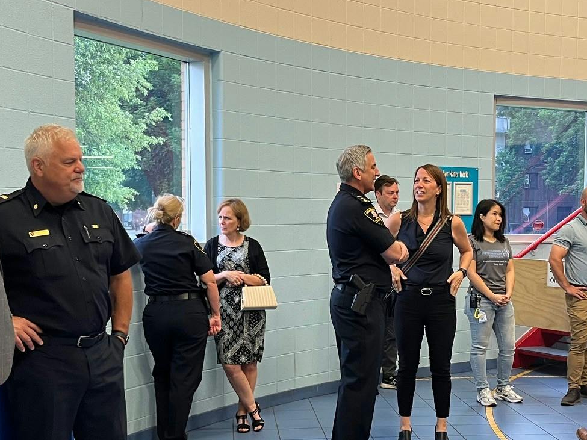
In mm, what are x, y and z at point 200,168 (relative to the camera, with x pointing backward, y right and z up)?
(-6487, -695, 387)

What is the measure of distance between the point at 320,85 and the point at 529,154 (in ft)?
9.45

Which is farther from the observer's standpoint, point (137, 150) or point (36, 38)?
point (137, 150)

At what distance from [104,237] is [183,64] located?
3112 millimetres

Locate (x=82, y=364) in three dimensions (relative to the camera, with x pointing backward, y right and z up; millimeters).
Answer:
(-3531, -868, -598)

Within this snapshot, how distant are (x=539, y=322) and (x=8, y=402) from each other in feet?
19.2

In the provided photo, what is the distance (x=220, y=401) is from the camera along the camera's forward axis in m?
6.53

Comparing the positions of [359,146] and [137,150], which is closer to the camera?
[359,146]

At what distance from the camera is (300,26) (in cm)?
708

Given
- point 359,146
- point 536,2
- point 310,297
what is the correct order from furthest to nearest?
point 536,2 > point 310,297 > point 359,146

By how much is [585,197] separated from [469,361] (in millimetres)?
2262

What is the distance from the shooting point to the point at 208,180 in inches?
255

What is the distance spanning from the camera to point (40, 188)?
11.6 ft

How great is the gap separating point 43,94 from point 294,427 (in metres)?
2.94

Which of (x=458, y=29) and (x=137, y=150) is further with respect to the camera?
(x=458, y=29)

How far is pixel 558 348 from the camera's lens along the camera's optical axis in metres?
8.43

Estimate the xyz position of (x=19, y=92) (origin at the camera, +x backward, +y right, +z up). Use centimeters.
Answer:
(-485, -152, 70)

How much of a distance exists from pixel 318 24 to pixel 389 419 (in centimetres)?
329

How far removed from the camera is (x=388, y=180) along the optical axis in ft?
18.6

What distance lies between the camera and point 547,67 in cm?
880

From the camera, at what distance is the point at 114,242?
3740mm

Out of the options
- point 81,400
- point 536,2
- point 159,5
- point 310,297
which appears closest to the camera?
point 81,400

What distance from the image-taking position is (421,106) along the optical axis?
809cm
